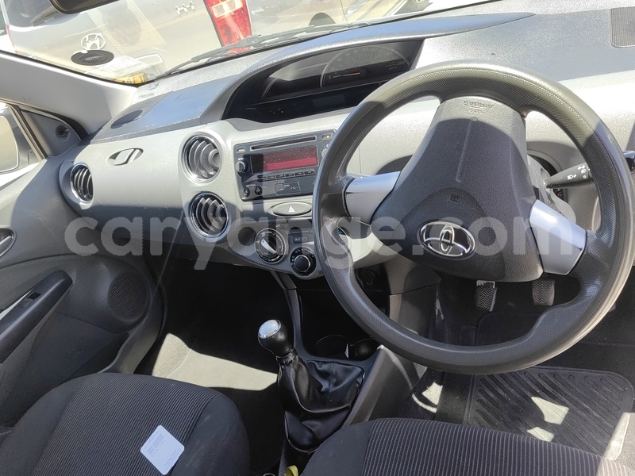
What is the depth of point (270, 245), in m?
0.853
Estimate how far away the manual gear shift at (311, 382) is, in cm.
83.2
